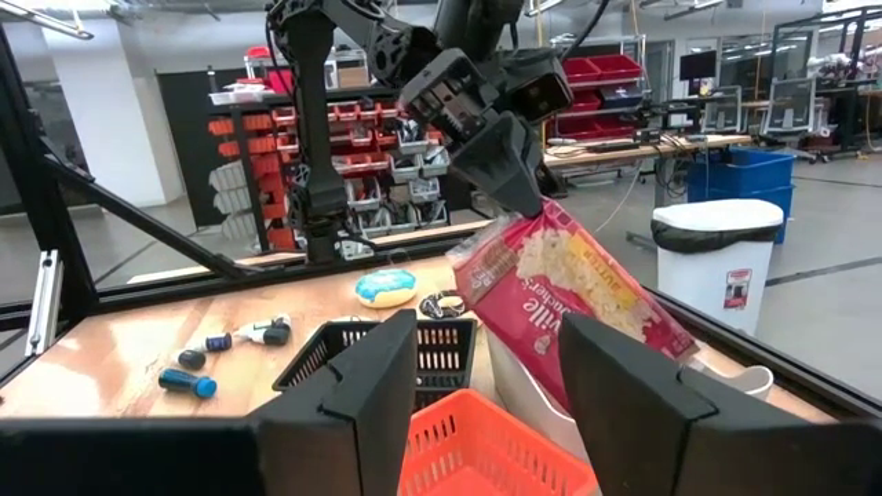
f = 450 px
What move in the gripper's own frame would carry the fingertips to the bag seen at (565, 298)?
right 6 cm, down 7 cm, forward 15 cm

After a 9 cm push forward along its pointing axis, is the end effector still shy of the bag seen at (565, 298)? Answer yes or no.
yes

